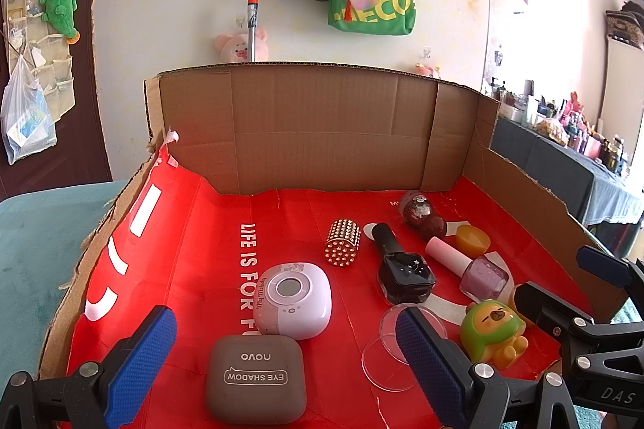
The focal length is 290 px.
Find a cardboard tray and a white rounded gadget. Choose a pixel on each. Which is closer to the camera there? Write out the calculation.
Cardboard tray: pixel (257, 127), depth ≈ 26.1 cm
White rounded gadget: pixel (293, 294), depth ≈ 15.6 cm
Compare the depths: 15.6 < 26.1
Closer: white rounded gadget
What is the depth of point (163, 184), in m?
0.233
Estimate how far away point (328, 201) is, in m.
0.288
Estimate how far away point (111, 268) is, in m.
0.143
